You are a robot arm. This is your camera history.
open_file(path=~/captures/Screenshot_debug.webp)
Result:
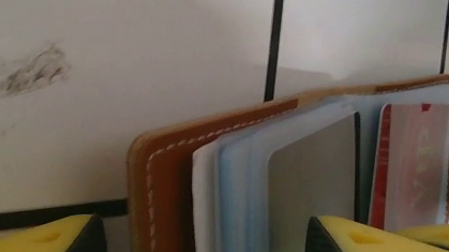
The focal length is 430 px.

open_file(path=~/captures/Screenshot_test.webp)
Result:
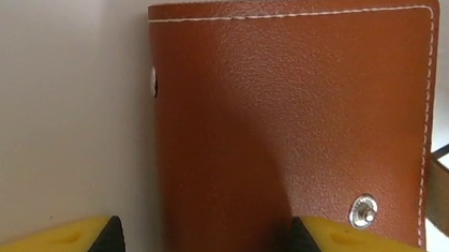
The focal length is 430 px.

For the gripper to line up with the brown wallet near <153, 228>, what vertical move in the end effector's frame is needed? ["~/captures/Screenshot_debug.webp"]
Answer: 15 millimetres up
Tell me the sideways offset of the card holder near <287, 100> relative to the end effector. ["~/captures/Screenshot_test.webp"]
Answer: 17 millimetres right
